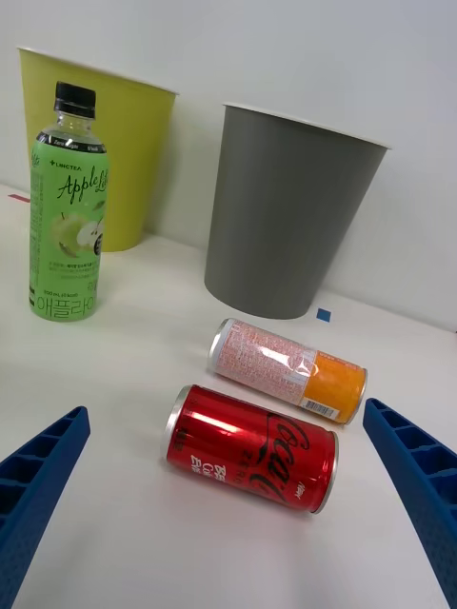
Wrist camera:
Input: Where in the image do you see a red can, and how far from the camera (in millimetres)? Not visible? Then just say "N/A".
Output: (252, 449), 223 millimetres
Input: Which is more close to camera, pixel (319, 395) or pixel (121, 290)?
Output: pixel (319, 395)
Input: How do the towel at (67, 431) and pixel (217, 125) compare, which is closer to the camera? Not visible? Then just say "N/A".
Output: N/A
